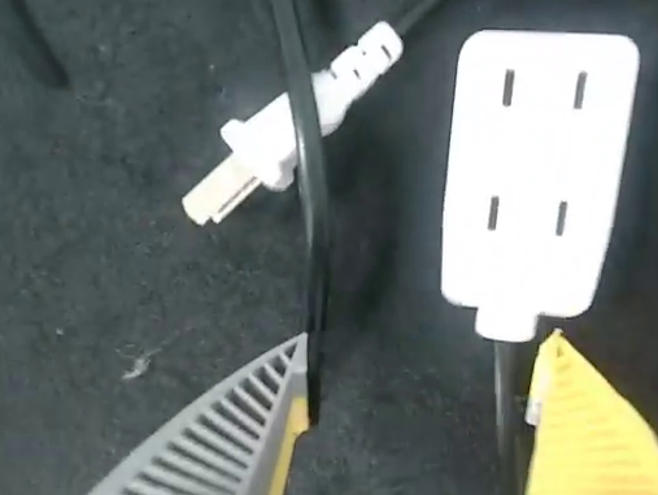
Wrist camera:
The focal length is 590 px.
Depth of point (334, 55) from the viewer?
I'd say 5.0 in.
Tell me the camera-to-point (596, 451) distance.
Somewhere near 3.5 in.
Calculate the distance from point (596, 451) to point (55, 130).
Around 5.2 in, point to point.
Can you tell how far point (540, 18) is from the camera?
The camera is 4.7 in from point (540, 18).
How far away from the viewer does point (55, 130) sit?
Depth: 5.6 in.
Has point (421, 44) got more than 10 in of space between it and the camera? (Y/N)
N
